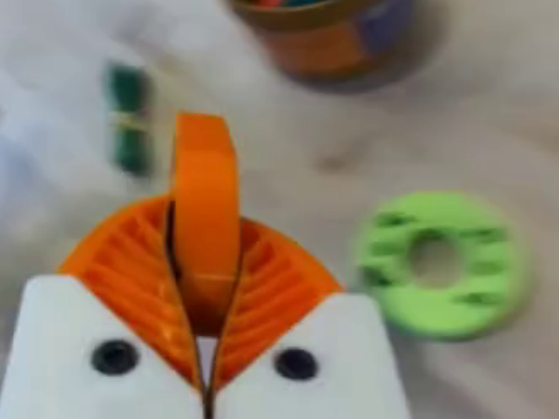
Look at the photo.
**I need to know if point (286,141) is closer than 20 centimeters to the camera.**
Nope.

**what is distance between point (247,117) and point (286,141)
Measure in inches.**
1.6 inches.

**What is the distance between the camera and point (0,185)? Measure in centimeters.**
52.9 centimeters.

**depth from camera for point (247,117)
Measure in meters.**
0.486 meters.

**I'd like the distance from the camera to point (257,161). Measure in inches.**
18.4 inches.

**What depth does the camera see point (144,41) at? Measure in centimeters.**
55.0 centimeters.

